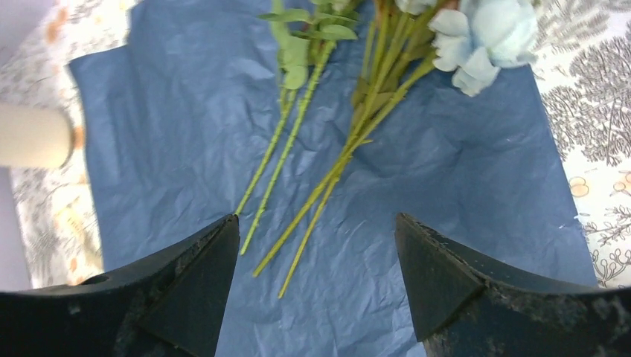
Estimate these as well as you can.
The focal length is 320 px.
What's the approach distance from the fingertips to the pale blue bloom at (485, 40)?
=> 5.2in
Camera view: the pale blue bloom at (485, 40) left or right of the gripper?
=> right
